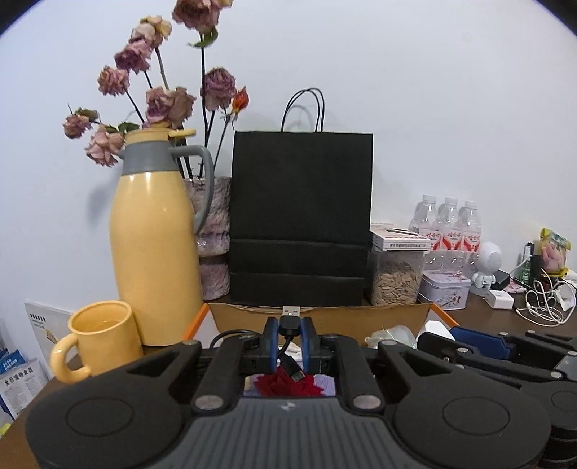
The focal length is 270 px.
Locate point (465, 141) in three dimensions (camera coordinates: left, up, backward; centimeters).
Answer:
(-44.0, 29.6, -51.4)

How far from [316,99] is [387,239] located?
0.333 meters

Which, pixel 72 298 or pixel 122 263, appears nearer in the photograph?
pixel 122 263

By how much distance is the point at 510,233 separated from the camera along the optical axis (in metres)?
0.573

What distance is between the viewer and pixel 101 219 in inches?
23.44

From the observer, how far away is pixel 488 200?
0.552 m

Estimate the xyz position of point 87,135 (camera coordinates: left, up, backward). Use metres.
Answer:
(0.563, 0.351, -0.529)

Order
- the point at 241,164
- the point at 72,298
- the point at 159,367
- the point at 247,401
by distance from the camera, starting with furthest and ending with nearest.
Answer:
the point at 72,298, the point at 241,164, the point at 159,367, the point at 247,401

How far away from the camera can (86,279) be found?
25.47 inches

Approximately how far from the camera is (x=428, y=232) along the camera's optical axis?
534 mm

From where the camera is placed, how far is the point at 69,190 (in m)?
0.573

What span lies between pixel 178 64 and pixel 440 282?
770 millimetres

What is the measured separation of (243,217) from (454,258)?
48.2 centimetres

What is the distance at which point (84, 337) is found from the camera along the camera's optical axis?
240mm

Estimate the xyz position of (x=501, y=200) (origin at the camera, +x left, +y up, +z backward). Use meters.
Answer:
(-0.580, 0.164, -0.549)

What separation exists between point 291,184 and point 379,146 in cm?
24.2

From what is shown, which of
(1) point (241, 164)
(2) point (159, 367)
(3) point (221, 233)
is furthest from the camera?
(3) point (221, 233)

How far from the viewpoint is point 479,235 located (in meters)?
0.527

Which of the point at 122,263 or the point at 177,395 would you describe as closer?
the point at 177,395

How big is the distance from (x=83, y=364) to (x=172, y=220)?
0.239 meters

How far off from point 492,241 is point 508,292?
150 mm

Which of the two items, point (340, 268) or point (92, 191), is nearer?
point (340, 268)

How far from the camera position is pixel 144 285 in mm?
331
